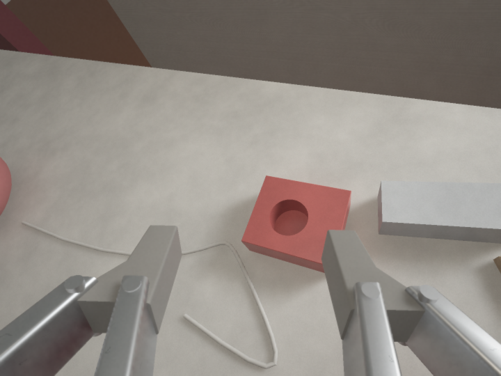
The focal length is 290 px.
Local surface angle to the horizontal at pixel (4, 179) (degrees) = 75 deg
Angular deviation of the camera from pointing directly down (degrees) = 33 deg
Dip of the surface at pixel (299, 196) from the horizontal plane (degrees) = 1 deg
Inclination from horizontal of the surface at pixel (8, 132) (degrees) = 0 deg
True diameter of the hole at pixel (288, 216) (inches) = 1.3 in
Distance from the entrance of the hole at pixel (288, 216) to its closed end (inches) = 0.9 in
